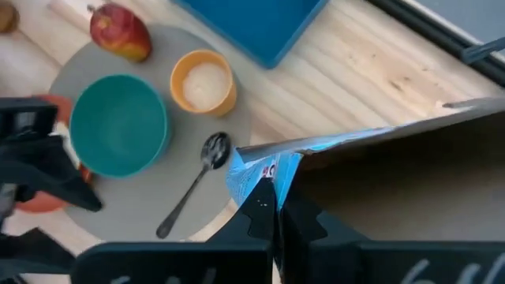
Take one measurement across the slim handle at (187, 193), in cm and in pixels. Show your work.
Actual size ≈ 14.3 cm
Endpoints: (158, 237), (206, 166)
Apparent size = √((206 - 158)² + (237 - 166)²) = 86 px
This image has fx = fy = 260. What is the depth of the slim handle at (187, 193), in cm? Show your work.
Distance from the camera = focal length · actual size / apparent size = 260 · 14.3 / 86 = 43.2 cm
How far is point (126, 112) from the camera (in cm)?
42.3
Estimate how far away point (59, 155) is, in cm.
23.1
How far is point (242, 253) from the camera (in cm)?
3.5
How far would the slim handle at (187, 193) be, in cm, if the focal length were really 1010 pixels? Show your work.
Distance from the camera = focal length · actual size / apparent size = 1010 · 14.3 / 86 = 167.9 cm
